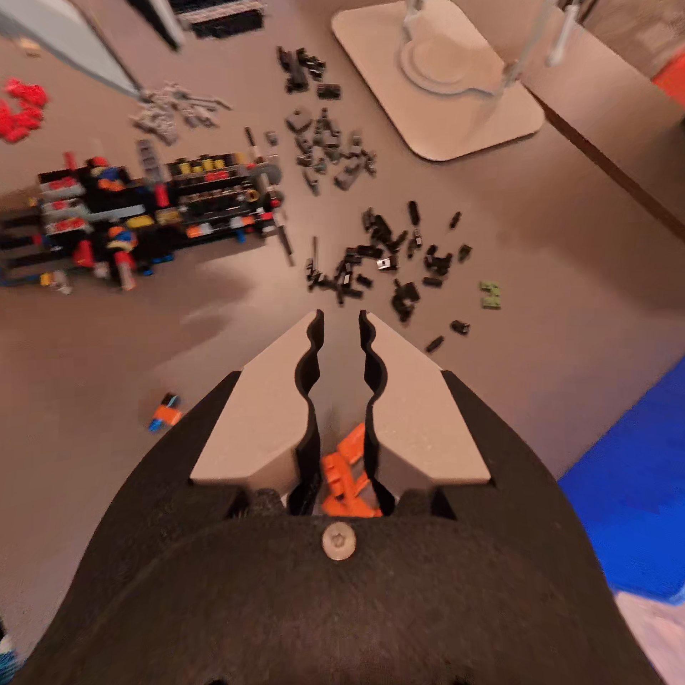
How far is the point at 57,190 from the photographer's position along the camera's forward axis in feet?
0.626

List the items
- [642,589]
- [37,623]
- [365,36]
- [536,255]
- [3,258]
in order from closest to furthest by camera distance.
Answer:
[642,589] → [37,623] → [3,258] → [536,255] → [365,36]

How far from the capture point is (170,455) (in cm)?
6.7

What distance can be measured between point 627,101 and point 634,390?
0.353 metres

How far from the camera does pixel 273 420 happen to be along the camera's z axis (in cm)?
7.6

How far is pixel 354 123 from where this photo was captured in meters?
0.284

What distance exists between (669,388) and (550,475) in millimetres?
249

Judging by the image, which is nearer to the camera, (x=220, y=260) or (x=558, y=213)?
(x=220, y=260)

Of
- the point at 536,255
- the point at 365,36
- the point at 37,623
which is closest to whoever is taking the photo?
the point at 37,623

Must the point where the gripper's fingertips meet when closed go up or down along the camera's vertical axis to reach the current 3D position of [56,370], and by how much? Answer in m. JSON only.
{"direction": "down", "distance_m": 0.034}

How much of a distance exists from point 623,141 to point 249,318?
17.47 inches

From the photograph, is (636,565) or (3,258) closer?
(636,565)

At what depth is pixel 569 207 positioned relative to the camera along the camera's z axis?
0.282 m

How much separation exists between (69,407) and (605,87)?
0.619 m

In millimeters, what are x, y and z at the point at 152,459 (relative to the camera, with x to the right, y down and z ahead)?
(-44, 27, 66)

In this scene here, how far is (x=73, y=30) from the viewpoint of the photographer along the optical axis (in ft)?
0.359

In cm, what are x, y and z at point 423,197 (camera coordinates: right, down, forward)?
(7.5, -13.5, 26.7)

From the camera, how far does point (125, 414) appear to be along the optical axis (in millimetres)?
190

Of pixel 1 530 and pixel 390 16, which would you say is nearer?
pixel 1 530

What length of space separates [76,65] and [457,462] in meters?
0.203

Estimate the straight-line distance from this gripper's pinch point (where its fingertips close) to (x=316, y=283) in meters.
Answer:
0.085

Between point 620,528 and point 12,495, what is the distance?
32.9 centimetres

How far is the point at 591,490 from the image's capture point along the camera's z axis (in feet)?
0.564

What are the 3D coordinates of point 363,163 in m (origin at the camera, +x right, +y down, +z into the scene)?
(0.020, -0.168, 0.270)

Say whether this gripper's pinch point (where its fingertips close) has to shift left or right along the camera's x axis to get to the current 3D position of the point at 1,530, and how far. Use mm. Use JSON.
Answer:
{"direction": "left", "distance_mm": 197}

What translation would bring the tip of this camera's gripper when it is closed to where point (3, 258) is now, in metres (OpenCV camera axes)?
(-0.234, -0.043, 0.046)

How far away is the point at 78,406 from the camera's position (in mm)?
188
